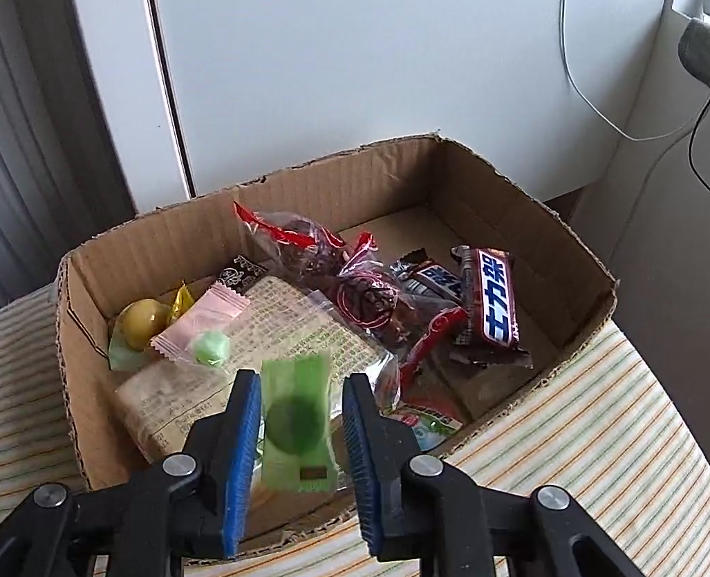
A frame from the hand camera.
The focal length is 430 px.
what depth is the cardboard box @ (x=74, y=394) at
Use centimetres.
Approximately 14.3 centimetres.

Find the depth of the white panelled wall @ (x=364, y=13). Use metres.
0.238 metres from the camera.

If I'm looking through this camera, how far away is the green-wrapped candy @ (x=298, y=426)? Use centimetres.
About 11.8 centimetres.

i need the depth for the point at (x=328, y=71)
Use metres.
The point at (x=328, y=71) sits about 0.260 metres away.

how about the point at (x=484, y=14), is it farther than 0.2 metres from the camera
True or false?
true

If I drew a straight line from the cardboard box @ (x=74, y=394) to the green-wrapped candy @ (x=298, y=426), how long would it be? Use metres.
It's about 0.101 metres.

